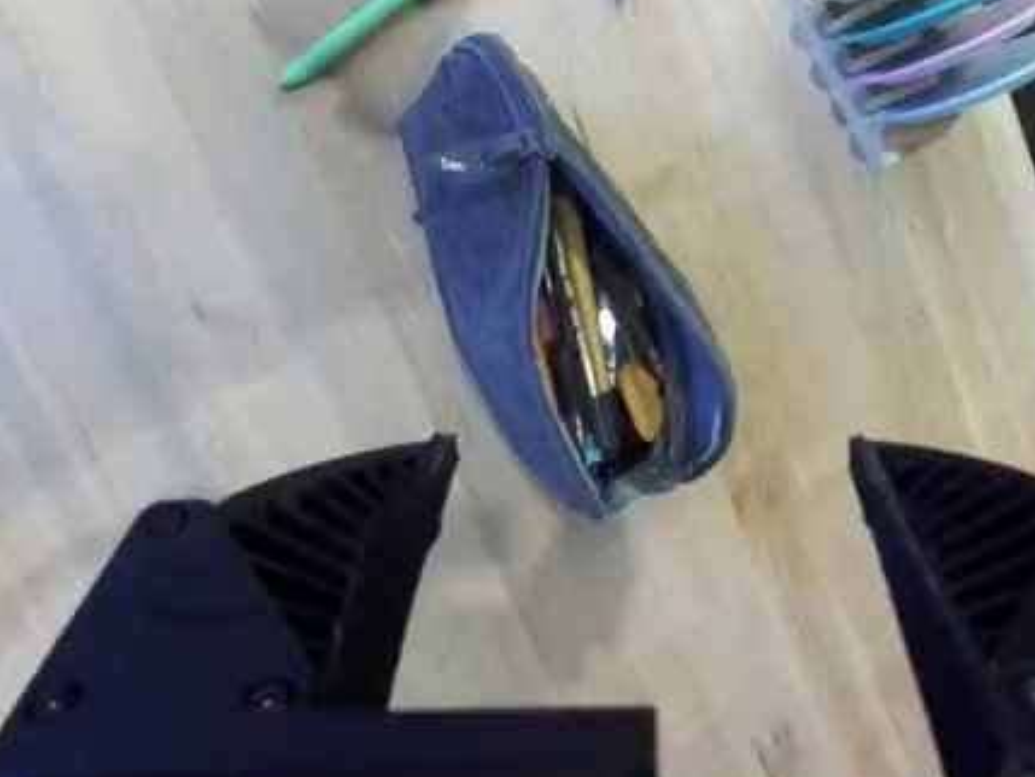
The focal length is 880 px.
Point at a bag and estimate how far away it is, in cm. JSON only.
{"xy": [563, 285], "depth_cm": 43.2}
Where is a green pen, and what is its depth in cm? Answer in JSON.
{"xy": [341, 39], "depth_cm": 41.7}
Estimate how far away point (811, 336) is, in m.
0.54
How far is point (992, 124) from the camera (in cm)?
60.2
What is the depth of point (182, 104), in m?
0.40
